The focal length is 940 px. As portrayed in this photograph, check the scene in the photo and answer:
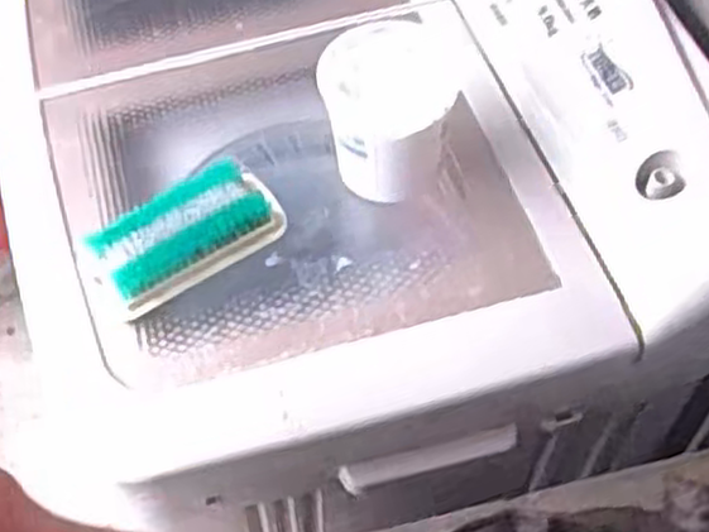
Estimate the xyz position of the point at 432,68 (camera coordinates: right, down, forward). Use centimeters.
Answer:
(5.2, -13.2, 63.7)

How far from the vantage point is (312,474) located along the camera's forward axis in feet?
1.929

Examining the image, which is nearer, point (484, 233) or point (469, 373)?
point (469, 373)

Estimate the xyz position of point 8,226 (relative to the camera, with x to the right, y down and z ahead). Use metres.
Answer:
(-0.615, -0.070, 1.657)

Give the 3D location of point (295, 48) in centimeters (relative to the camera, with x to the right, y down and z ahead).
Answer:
(-4.8, -17.4, 75.9)

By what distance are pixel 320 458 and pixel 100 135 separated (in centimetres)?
32.9

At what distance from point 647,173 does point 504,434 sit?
0.191 metres

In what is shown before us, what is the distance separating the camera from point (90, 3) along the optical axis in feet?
2.695

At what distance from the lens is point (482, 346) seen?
582 mm

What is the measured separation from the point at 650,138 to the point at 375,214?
186 mm

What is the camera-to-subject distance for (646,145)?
62.0 centimetres

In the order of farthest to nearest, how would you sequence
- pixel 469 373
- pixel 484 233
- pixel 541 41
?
pixel 541 41, pixel 484 233, pixel 469 373

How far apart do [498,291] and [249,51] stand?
29.7 centimetres

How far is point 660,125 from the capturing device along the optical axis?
0.618 meters

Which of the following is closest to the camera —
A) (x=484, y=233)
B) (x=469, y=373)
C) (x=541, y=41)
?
(x=469, y=373)

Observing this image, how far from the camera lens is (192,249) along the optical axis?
0.612 meters

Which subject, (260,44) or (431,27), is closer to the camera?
(431,27)

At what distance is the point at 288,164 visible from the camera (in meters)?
0.791

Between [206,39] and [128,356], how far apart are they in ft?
0.928

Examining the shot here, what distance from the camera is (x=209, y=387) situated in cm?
57.6

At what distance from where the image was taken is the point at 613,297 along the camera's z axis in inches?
23.31

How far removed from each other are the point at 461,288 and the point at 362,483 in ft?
0.457
